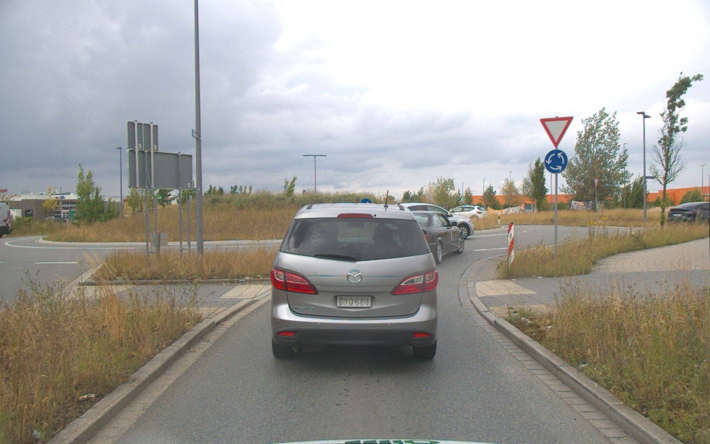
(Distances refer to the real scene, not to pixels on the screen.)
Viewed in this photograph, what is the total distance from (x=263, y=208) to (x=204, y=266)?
18.2 m

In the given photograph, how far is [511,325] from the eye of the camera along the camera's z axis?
770 cm

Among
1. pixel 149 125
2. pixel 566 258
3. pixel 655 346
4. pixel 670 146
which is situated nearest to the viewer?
pixel 655 346

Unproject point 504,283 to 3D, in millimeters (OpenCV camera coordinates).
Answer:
(2932, 1252, 12133)

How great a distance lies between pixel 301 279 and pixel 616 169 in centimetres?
6026

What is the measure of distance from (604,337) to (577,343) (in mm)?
688

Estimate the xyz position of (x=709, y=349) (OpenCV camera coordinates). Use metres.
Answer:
(2.60, 0.93, 4.46)

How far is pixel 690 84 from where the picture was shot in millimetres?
23063

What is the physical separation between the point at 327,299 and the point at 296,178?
29.5m

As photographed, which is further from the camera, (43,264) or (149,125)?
(43,264)

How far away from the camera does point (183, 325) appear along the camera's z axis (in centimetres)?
701

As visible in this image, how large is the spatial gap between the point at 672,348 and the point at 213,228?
24.1 metres

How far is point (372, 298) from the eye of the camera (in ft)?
18.5

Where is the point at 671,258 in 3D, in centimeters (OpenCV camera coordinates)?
(789, 96, 1515)

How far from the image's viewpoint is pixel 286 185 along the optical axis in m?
35.3

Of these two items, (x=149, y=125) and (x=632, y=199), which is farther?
(x=632, y=199)

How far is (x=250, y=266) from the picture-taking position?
43.0ft

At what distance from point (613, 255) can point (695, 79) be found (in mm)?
10339

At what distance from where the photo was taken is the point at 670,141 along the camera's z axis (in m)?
23.4

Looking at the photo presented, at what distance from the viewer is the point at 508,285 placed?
11.7 m

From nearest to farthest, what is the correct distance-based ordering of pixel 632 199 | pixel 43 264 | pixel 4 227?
pixel 43 264
pixel 4 227
pixel 632 199

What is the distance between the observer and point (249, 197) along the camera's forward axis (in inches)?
1286

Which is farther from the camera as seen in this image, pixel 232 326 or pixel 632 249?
pixel 632 249
